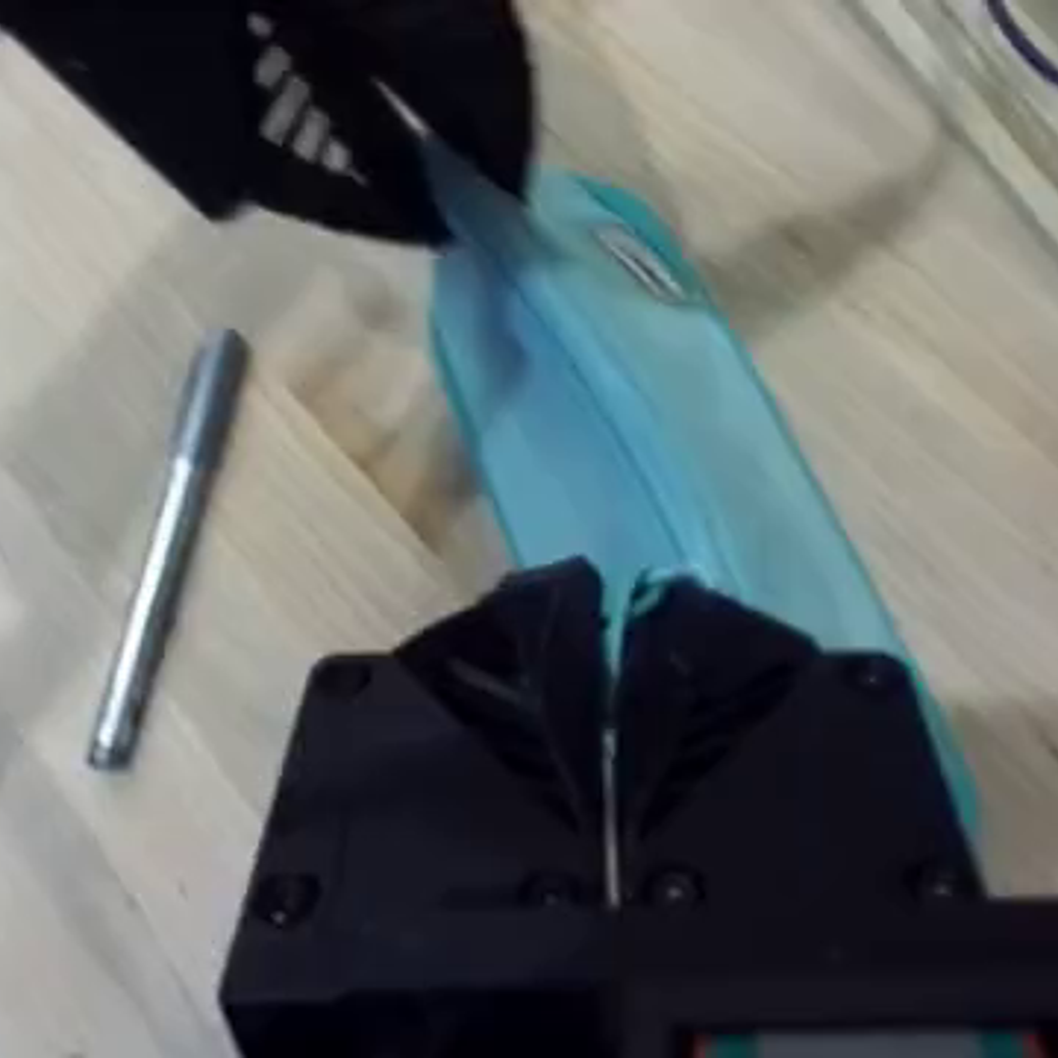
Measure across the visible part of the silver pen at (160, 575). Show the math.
Physical size: about 14.2 cm
Edge pixels: (108, 769), (228, 329)
Apparent size = sqrt((228 - 108)^2 + (769 - 329)^2) = 456 px
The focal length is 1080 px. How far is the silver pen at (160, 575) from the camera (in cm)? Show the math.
Depth = focal length * physical size / apparent size = 1080 * 14.2 / 456 = 33.6 cm
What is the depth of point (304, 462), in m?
0.343
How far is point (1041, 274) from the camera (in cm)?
30.9
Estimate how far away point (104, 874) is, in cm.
32.8
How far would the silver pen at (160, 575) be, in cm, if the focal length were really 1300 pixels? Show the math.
Depth = focal length * physical size / apparent size = 1300 * 14.2 / 456 = 40.5 cm
